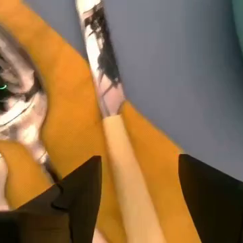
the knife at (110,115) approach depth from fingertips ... 1 centimetre
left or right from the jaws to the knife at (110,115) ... Left
